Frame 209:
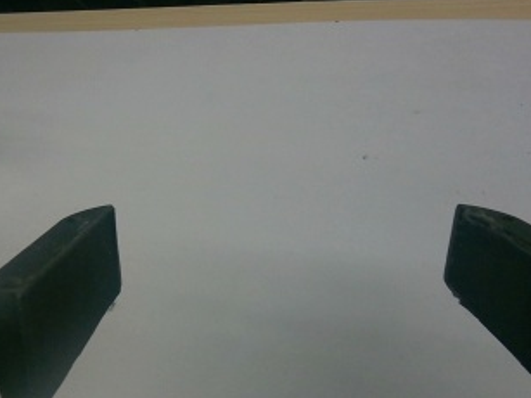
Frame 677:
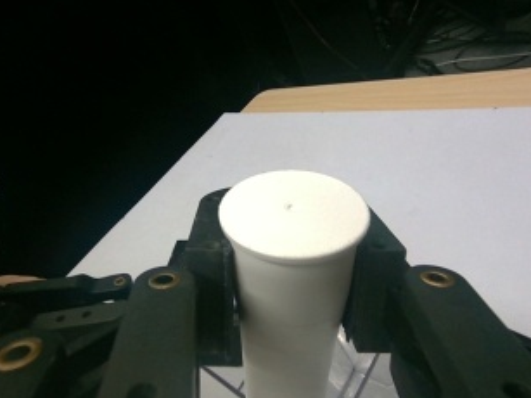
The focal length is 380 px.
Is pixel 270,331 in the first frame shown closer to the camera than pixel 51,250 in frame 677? yes
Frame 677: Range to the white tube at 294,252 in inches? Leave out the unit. 2.9
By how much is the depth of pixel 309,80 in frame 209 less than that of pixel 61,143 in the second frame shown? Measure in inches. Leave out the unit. 22.5
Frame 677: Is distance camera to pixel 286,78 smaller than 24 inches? no
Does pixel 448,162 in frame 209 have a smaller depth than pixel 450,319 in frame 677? no
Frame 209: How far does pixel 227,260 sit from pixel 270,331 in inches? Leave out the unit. 1.6
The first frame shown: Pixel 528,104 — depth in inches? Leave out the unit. 9.1
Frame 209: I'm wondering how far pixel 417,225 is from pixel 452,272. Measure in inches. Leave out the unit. 3.7
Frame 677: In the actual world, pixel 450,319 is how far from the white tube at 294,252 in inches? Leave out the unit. 1.1
